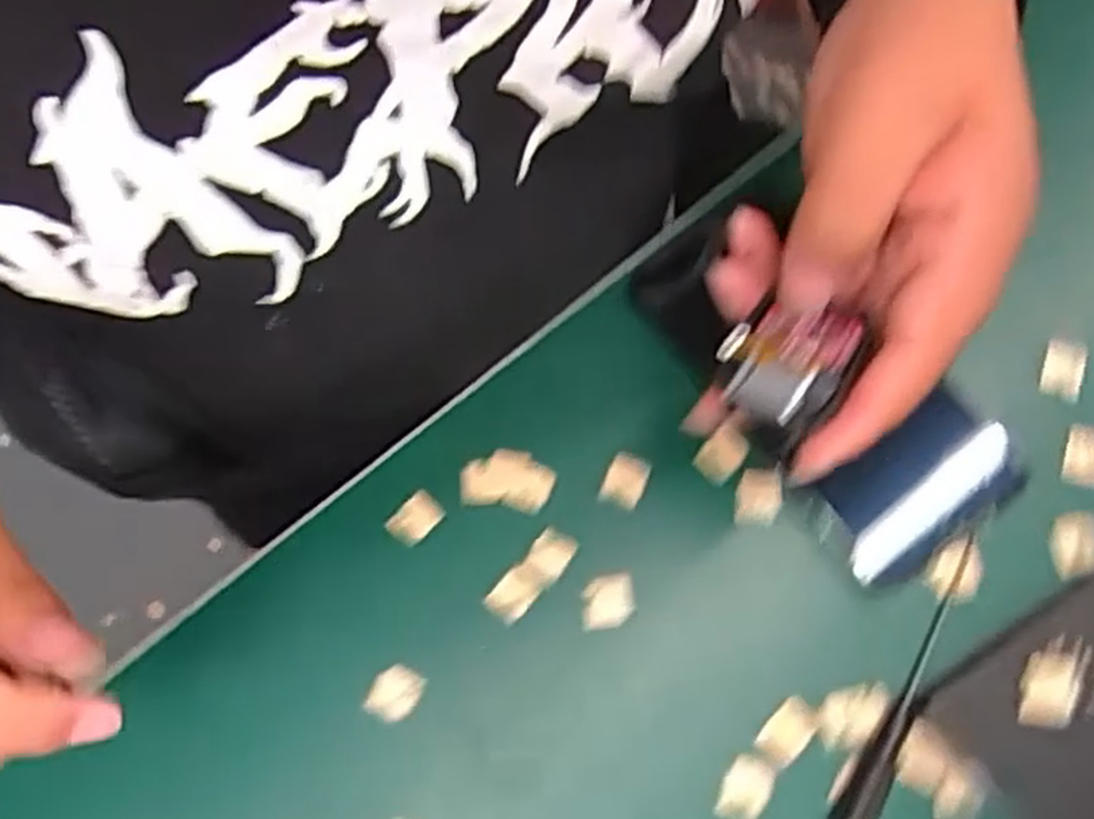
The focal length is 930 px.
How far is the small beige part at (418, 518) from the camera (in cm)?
38.5
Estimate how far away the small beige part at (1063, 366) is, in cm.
38.5
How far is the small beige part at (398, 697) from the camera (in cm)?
36.6
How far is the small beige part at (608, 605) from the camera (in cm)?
37.0
